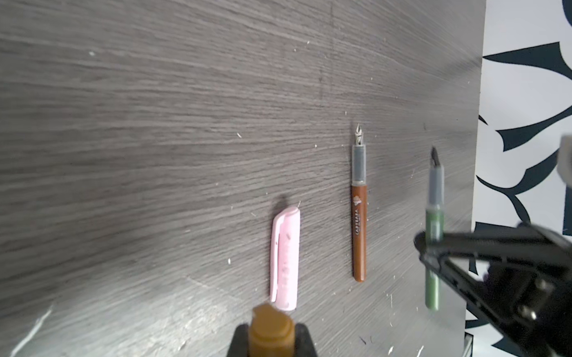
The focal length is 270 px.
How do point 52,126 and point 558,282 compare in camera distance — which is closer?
point 52,126

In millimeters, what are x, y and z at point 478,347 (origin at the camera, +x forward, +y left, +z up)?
(660, -445, -372)

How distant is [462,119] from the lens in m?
0.471

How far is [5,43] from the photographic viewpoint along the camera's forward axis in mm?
79

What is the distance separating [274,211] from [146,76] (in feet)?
0.315

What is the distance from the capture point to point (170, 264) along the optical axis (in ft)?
0.394

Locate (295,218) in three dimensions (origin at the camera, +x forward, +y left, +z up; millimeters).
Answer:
(164, -5, -22)

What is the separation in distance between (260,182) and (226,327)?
7.7 cm

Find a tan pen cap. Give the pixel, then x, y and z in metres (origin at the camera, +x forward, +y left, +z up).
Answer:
(270, 323), at (0.071, 0.004, -0.036)

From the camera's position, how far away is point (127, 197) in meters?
0.106

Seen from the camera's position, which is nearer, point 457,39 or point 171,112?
point 171,112

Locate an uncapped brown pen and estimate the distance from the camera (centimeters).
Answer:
(358,234), 23.0 centimeters

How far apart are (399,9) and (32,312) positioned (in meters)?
0.333

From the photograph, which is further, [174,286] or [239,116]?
[239,116]

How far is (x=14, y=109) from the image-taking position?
0.081 metres

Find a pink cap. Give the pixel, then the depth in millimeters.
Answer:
(286, 262), 162 millimeters

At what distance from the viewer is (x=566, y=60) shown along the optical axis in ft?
1.723

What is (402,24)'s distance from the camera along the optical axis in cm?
28.4

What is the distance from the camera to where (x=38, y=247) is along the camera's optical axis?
0.283 ft

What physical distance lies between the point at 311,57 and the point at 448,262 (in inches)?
6.76
